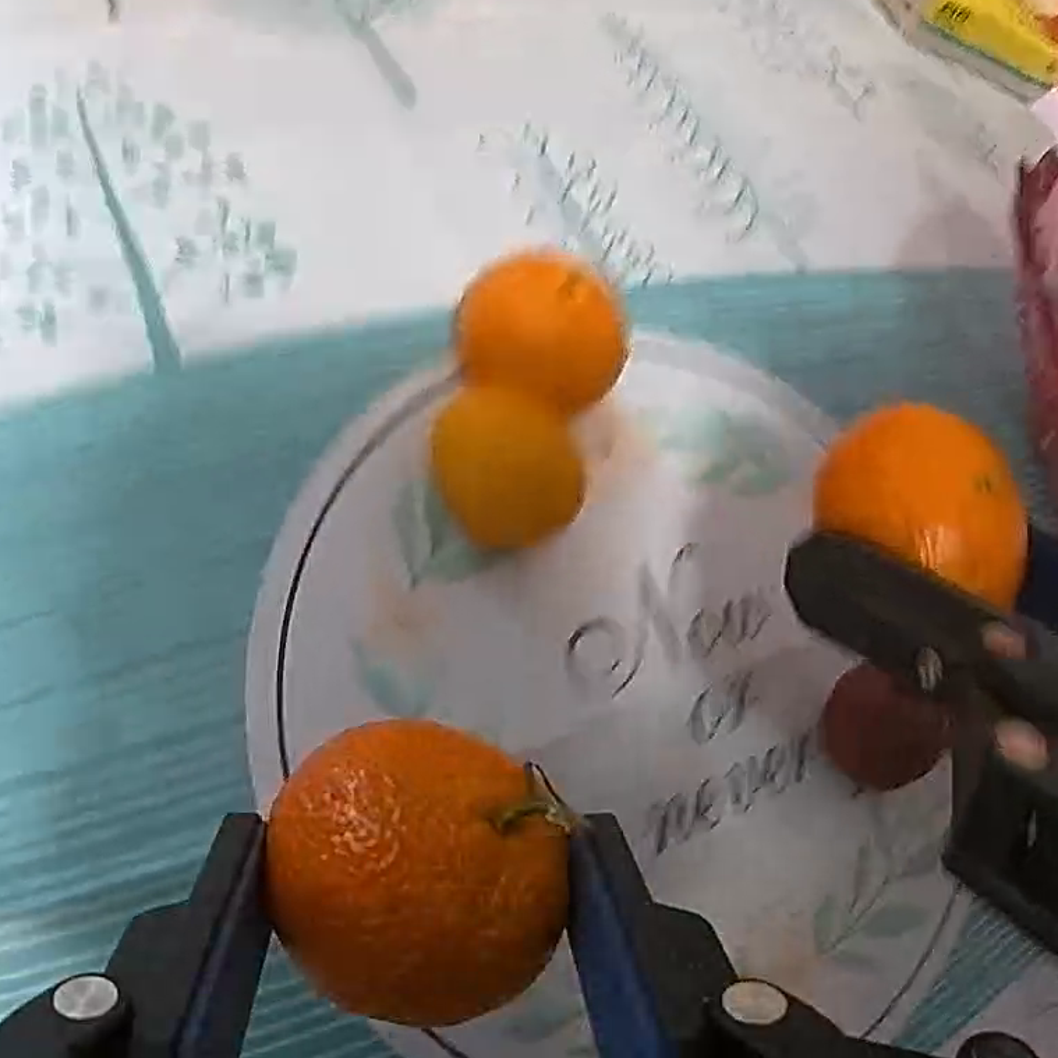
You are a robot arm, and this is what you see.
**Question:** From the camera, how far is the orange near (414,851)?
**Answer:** About 102mm.

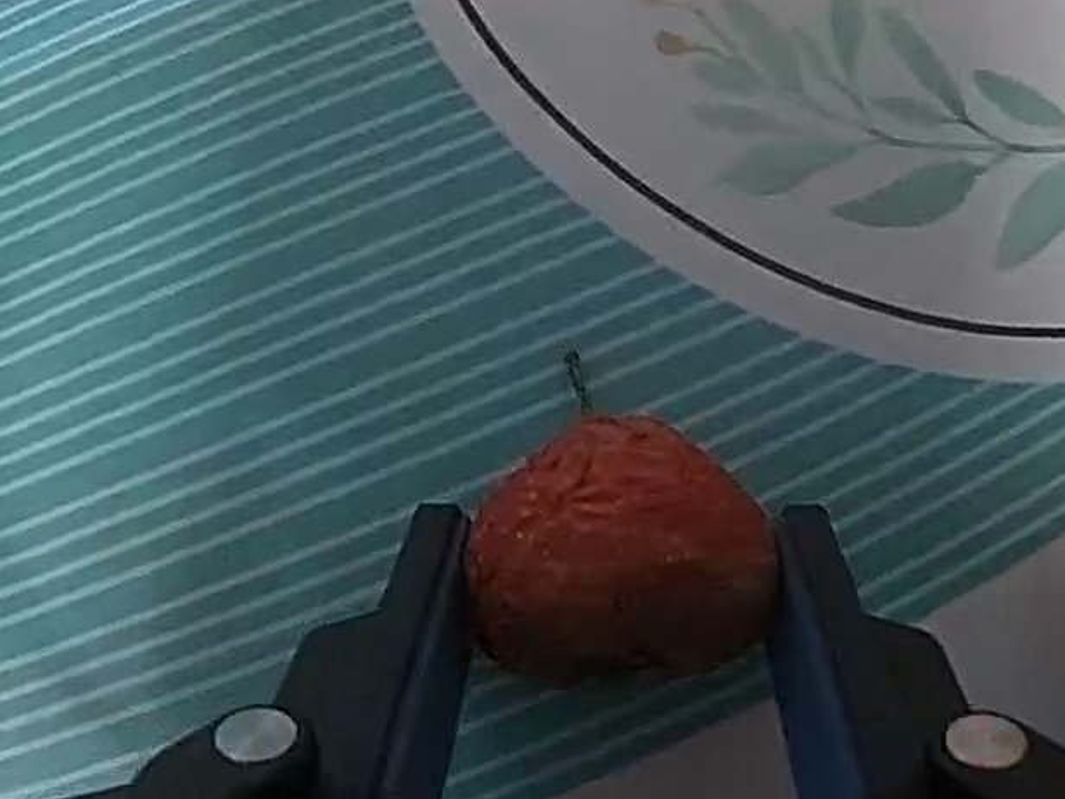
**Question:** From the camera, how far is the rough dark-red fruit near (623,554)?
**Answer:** About 103mm.

